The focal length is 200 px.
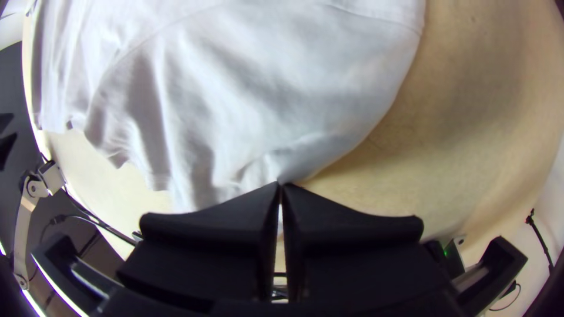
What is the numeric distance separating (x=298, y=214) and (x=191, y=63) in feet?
0.294

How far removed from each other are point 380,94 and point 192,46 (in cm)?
9.6

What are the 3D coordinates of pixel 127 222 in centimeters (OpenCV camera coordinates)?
(-21.9, 12.7, 20.6)

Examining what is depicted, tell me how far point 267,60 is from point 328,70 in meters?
0.028

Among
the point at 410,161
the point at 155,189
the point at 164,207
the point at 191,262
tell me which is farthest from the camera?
the point at 164,207

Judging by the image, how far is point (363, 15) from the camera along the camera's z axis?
71 millimetres

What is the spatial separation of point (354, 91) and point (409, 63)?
0.106 feet

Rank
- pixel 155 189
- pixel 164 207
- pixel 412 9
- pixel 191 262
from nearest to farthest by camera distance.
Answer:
pixel 191 262 → pixel 412 9 → pixel 155 189 → pixel 164 207

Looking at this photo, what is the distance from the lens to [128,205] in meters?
0.180

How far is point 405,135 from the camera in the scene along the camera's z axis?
9.6cm

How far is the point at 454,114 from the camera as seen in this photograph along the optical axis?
8.4cm

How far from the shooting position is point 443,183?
0.340 ft

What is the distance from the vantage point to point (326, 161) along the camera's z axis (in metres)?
0.104

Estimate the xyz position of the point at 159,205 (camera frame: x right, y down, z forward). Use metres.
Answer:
(-0.118, 0.070, 0.162)

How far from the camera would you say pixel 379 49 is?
0.076 meters

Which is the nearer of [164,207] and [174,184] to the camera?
[174,184]

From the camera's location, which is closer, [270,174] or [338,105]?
[338,105]

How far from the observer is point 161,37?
0.091 metres

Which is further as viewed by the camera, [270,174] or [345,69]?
[270,174]

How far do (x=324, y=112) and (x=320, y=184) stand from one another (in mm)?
47

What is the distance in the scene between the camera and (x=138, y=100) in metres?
0.104

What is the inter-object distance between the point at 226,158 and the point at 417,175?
0.390 ft

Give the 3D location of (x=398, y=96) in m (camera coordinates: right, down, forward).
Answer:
(0.059, -0.019, 0.088)
